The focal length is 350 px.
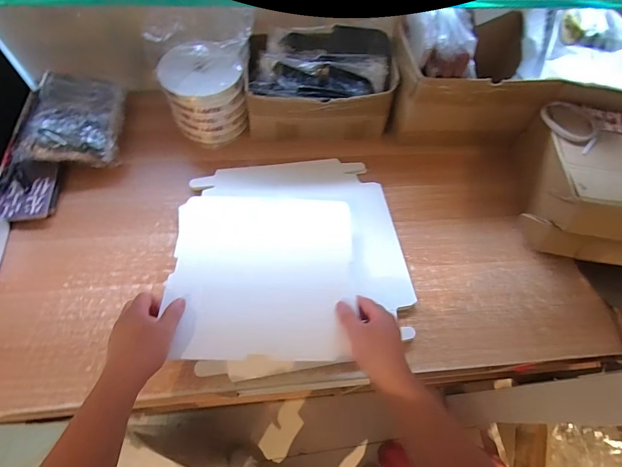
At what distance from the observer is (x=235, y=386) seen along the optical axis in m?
0.49

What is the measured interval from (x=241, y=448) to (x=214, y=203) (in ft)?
3.06

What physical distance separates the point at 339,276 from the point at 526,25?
53.7 cm

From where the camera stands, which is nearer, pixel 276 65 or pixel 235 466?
pixel 276 65

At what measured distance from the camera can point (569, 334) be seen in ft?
1.81

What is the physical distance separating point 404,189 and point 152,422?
42.53 inches

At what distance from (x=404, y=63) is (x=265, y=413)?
1116mm

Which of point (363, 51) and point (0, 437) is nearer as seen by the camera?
point (363, 51)

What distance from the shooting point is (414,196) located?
65.0 cm

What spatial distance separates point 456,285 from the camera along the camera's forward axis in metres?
0.58

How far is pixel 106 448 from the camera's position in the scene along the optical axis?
0.33m

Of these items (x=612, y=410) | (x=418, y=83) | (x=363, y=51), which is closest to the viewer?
(x=418, y=83)

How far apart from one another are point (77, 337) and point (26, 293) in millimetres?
110

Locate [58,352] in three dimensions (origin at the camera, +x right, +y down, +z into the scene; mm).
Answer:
(-357, 168, 497)

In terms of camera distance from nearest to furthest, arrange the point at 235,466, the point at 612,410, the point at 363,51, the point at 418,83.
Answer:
the point at 418,83 → the point at 363,51 → the point at 612,410 → the point at 235,466

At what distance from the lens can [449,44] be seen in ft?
1.58

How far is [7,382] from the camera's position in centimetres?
46.7

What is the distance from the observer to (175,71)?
0.56 m

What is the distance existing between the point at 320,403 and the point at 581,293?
0.90 meters

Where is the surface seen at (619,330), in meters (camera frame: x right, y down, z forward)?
(0.487, 0.153, 0.555)

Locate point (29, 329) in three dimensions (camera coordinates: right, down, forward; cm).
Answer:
(-40.0, 13.7, 50.1)

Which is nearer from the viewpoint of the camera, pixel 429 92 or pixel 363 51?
pixel 429 92

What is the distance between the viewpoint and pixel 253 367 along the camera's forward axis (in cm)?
49.6
